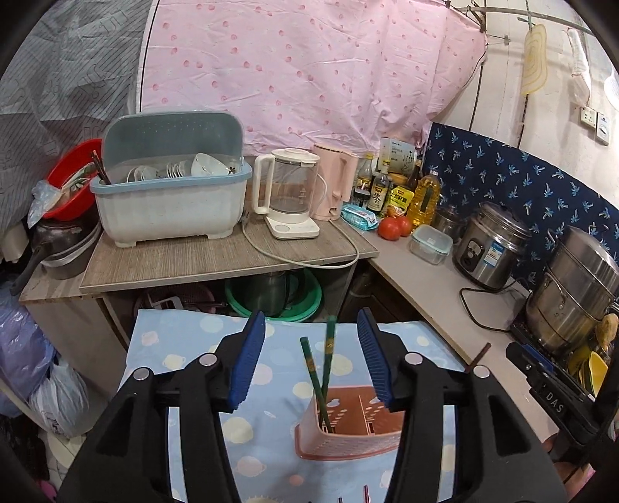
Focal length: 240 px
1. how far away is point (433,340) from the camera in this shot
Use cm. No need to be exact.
That's 51cm.
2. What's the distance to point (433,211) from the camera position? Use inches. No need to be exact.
35in or so.
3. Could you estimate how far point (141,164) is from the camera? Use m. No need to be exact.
About 0.57m.
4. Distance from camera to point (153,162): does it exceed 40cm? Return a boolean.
true
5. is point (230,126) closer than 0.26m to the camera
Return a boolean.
false
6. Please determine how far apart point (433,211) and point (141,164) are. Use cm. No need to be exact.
I get 109cm.
